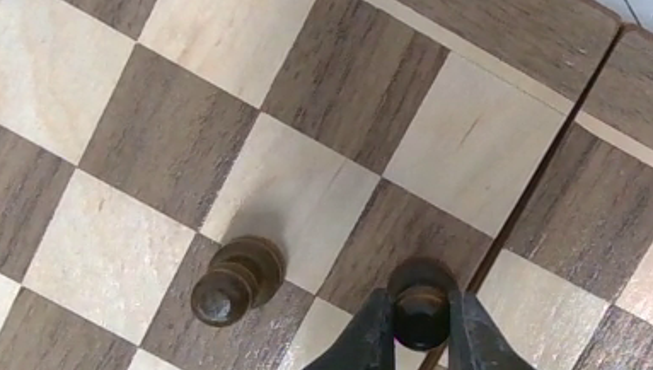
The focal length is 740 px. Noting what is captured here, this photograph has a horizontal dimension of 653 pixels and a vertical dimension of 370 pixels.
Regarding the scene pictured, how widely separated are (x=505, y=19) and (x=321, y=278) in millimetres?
69

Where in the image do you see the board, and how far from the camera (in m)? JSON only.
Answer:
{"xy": [127, 58], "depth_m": 0.165}

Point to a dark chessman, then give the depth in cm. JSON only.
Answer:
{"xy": [421, 302], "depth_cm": 13.6}

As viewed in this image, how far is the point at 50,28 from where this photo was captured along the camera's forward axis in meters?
0.166

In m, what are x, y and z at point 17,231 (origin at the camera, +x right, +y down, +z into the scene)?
(-0.067, 0.011, 0.173)

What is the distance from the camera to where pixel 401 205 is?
0.526 ft

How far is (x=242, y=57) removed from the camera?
0.529 feet

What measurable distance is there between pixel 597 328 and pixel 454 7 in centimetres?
7.7

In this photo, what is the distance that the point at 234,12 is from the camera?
0.160 meters

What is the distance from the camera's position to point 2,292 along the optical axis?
17.6cm

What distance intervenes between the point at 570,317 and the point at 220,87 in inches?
3.61

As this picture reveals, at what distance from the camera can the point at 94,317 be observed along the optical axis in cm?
17.4

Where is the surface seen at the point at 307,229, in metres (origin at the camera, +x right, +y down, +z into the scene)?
(-0.004, 0.010, 0.164)

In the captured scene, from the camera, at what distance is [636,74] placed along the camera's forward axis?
15.0cm

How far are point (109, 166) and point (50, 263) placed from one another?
0.026 meters

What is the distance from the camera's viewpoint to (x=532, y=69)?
153 mm
